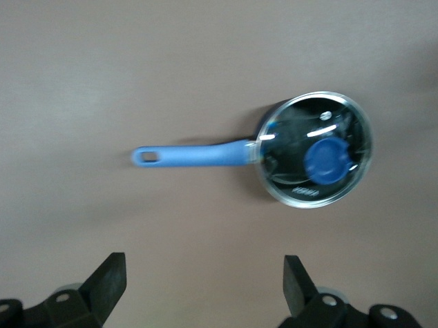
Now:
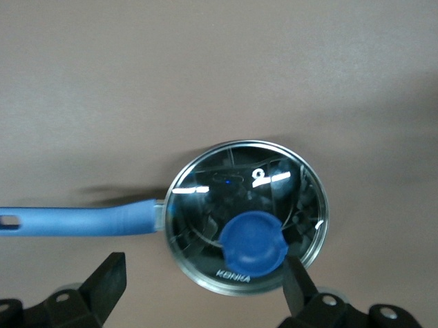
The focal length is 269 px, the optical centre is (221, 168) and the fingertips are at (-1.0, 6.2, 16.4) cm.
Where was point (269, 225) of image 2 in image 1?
[338, 147]
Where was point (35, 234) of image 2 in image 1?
[169, 165]
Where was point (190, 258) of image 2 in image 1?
[275, 182]
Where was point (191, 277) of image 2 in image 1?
[276, 195]
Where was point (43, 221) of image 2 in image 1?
[175, 155]
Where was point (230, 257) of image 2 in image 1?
[312, 171]
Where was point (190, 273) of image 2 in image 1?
[276, 192]
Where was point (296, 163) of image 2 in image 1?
[349, 109]
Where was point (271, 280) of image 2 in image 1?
[336, 192]
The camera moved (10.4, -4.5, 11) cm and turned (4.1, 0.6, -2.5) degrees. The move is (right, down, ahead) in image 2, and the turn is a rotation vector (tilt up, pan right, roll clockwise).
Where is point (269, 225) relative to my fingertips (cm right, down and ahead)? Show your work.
Same point in image 1: (338, 147)
Lens distortion: small
Without the rotation = (338, 147) rotated by (-4.1, -0.6, 2.5) degrees = (335, 171)
Parallax in x = 335 - 269 = 66 px
Pixels from centre = 335 - 221 = 114 px
Depth = (focal length * move right - pixels from centre * move ahead) / parallax = (269 * 10.4 - 114 * 11) / 66 = (2797.6 - 1254) / 66 = 1543.6 / 66 = 23.4 cm
Right of the camera = (x - centre x) * depth / focal length = (269 - 221) * 23.4 / 269 = 4.2 cm
Down from the camera = (y - centre y) * depth / focal length = (225 - 168) * 23.4 / 269 = 5.0 cm
From the fingertips = (right, down, depth) - fingertips = (4.2, 5.0, 23.4) - (-1.0, 6.2, 16.4) = (5.2, -1.2, 7.0) cm
Between the fingers? no
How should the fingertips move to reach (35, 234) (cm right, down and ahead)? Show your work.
Same point in image 1: (169, 165)
Lens distortion: small
Without the rotation = (169, 165) rotated by (-4.1, -0.6, 2.5) degrees = (166, 182)
Parallax in x = 166 - 35 = 131 px
Pixels from centre = 166 - 221 = -55 px
Depth = (focal length * move right - pixels from centre * move ahead) / parallax = (269 * 10.4 - (-55) * 11) / 131 = (2797.6 - (-605)) / 131 = 3402.6 / 131 = 26.0 cm
Right of the camera ≈ -18.3 cm
Down from the camera ≈ 6.4 cm
From the fingertips = (right, down, depth) - fingertips = (-18.3, 6.4, 26.0) - (-1.0, 6.2, 16.4) = (-17.3, 0.2, 9.6) cm
Between the fingers? no
